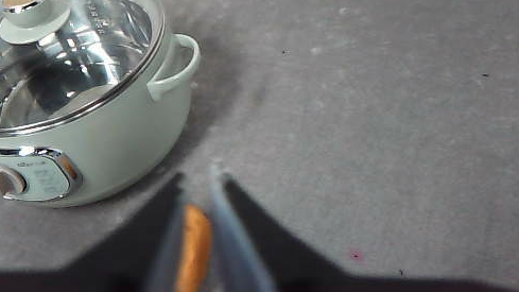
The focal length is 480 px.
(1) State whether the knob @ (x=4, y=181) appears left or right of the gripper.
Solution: left
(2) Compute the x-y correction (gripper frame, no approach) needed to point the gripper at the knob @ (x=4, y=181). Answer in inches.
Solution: 7.1 in left, 6.3 in down
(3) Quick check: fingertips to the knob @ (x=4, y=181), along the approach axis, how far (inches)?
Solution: 10.1 in
